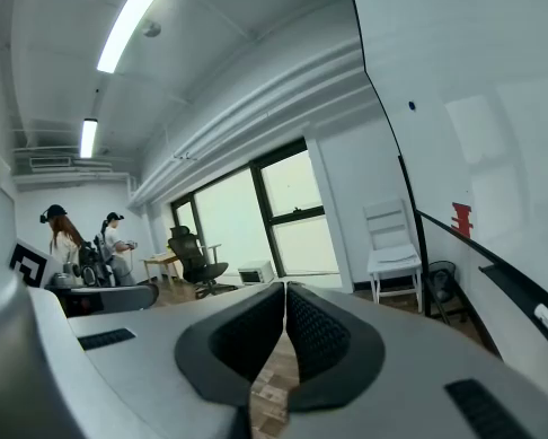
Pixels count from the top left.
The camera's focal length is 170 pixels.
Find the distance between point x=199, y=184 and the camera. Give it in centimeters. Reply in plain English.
In this image, the depth of point x=199, y=184 is roughly 291.4 centimeters.
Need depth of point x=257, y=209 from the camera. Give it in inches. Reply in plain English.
The camera sees point x=257, y=209 at a depth of 97.4 inches.
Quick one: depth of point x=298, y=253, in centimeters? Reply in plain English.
The z-distance from the camera to point x=298, y=253 is 227.1 centimeters.
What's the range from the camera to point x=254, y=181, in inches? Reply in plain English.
Point x=254, y=181 lies at roughly 92.8 inches from the camera.
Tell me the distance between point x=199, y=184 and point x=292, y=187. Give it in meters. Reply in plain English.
Going straight from point x=199, y=184 to point x=292, y=187 covers 1.781 meters.
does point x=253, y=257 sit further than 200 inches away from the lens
no
